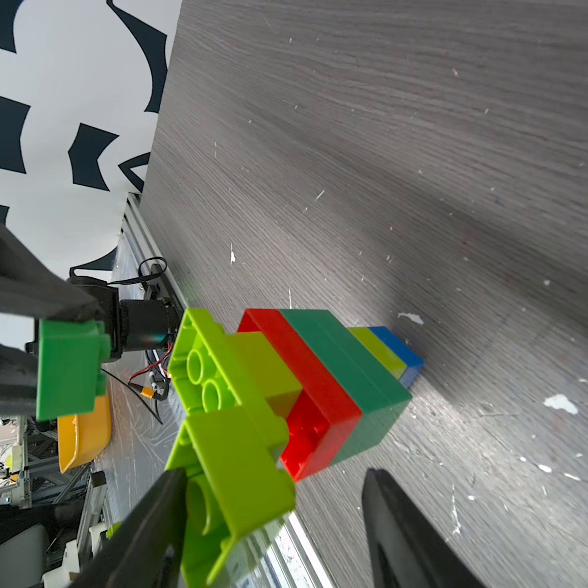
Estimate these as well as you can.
> Is the gripper more to the left than the lime brick @ <235, 469> is? Answer yes or no.
No.
> Is moving up or moving down in the wrist cam view what aims the gripper at the lime brick @ <235, 469>?
Up.
> From this vantage point, how far off is the lime brick @ <235, 469>, in cm?
8.6 centimeters.
